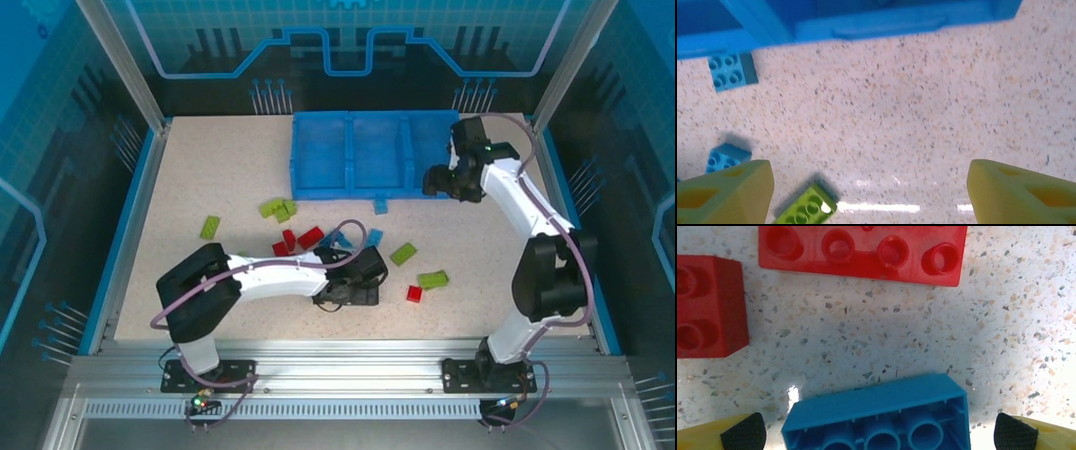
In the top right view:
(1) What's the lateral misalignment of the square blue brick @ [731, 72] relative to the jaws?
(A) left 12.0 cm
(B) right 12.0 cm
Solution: (A) left 12.0 cm
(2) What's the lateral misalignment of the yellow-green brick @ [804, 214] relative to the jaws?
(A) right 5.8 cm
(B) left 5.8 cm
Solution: (B) left 5.8 cm
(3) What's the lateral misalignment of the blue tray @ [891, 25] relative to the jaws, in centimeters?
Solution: Right 1.5 cm.
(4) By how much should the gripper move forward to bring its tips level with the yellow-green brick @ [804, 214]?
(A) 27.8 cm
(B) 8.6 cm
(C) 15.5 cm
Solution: (B) 8.6 cm
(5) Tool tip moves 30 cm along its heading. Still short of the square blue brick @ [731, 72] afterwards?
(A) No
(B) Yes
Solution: (A) No
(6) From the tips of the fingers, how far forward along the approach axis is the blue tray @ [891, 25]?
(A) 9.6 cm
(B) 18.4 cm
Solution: (A) 9.6 cm
